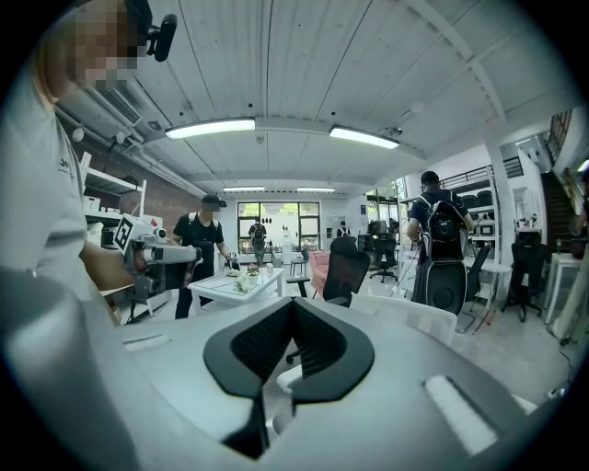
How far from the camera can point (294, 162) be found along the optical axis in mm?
3110

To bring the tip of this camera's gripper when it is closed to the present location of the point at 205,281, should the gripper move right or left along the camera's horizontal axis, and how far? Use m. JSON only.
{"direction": "left", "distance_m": 0.779}

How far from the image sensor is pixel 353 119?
5.557 feet

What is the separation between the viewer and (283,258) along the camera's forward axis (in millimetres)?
4930

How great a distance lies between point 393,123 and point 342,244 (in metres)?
2.201

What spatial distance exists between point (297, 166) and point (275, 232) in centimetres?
244.5

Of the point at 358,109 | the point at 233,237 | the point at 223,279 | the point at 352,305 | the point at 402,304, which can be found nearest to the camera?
the point at 402,304

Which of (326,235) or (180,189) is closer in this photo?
(180,189)

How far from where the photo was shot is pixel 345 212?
5039 mm

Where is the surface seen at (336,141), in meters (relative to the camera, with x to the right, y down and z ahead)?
(0.769, -1.649, 2.283)

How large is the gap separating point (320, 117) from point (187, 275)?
2381 millimetres

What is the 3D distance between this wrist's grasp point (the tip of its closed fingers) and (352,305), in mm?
631

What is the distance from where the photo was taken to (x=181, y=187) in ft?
9.636

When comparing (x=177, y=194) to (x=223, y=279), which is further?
(x=177, y=194)

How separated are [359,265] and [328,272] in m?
0.410

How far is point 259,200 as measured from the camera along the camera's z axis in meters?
4.807

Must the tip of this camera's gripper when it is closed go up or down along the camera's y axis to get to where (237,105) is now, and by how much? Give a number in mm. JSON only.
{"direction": "up", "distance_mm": 1697}

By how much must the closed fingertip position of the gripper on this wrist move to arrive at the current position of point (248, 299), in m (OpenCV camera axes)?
(-0.293, 0.403, 0.712)

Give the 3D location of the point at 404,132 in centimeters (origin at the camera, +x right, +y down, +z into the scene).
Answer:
(191.6, -170.9, 174.7)

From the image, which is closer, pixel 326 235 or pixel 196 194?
pixel 196 194

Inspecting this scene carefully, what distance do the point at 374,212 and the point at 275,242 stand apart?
409.8 centimetres

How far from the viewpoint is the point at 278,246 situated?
4.904 m

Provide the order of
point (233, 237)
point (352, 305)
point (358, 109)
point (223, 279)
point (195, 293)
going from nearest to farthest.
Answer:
point (352, 305) → point (195, 293) → point (223, 279) → point (358, 109) → point (233, 237)

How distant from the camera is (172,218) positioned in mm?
2808

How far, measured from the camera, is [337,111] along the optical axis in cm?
158.1

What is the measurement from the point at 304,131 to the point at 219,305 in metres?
2.355

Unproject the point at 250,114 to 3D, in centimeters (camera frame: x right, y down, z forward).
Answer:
(-63.6, -164.4, 159.7)
